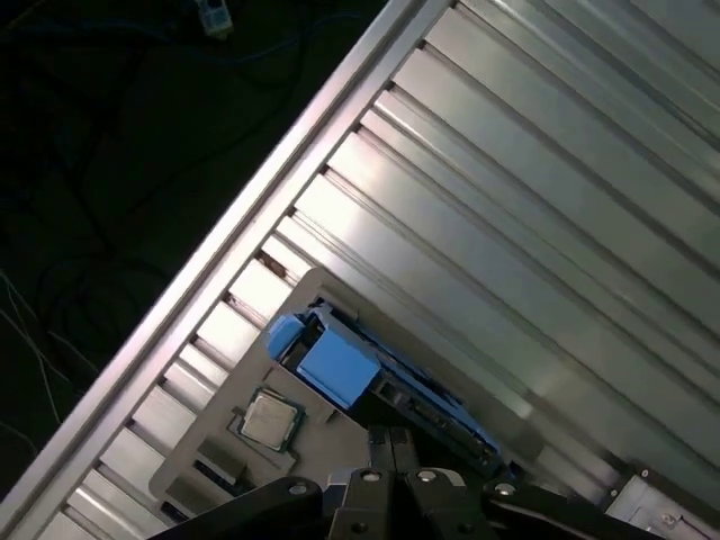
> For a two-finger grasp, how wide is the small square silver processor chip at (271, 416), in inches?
1.4
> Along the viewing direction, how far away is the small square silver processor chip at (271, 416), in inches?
12.2
